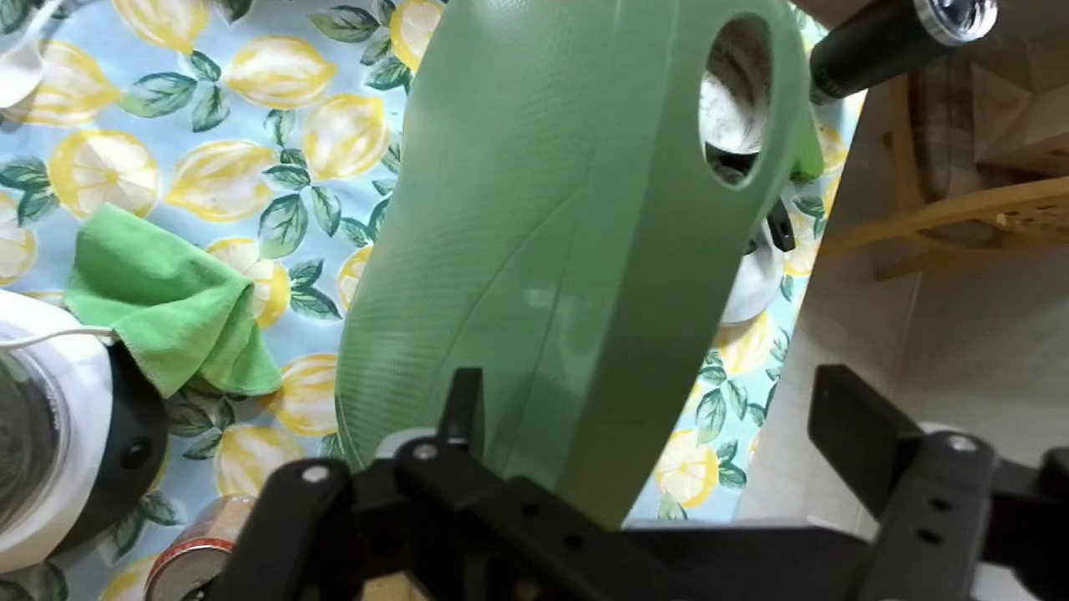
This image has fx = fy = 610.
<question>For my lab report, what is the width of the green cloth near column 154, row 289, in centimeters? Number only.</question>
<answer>9.8</answer>
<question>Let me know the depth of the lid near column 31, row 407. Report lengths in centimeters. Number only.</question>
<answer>37.7</answer>
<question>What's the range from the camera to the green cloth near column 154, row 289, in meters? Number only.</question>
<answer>0.455</answer>
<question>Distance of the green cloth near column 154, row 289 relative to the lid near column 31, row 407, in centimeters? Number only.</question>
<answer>11.1</answer>
